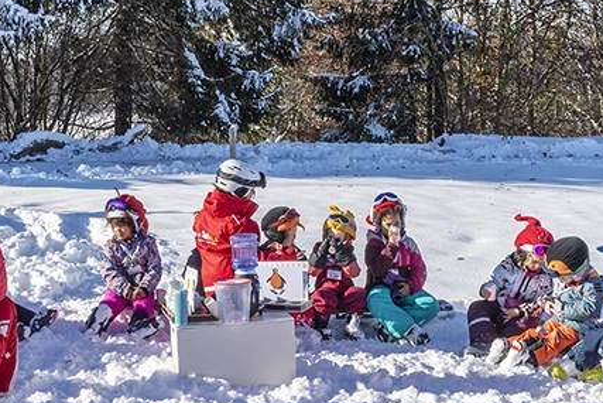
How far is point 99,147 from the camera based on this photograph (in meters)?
17.3

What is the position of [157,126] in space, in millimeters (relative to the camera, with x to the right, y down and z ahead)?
(-3008, -1554, 19471)

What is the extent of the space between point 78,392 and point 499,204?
7.51 m

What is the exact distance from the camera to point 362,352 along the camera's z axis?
5740 millimetres

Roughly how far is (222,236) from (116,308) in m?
0.85

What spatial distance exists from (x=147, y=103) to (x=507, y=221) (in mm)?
11066

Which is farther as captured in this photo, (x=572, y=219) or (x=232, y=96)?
(x=232, y=96)

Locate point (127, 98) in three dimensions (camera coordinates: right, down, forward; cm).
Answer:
(-369, -218, 1978)

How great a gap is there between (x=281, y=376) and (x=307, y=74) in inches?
712

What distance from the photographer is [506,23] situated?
25.8m

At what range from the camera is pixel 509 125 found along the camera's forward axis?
26719 millimetres

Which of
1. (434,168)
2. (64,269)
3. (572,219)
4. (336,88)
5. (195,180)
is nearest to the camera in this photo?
(64,269)

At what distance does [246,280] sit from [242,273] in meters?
0.32

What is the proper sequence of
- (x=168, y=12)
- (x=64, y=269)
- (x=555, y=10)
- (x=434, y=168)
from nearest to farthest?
(x=64, y=269), (x=434, y=168), (x=168, y=12), (x=555, y=10)

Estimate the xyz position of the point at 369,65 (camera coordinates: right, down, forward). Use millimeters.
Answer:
(1540, -3125, 22218)

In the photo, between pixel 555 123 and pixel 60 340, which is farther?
pixel 555 123

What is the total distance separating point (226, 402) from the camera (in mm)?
4744

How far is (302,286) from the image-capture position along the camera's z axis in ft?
17.9

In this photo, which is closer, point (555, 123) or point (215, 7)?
point (215, 7)

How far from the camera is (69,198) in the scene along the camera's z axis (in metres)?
10.5

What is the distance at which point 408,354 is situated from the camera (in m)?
5.74

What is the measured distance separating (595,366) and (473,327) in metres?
0.80

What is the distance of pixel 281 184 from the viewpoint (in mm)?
13236
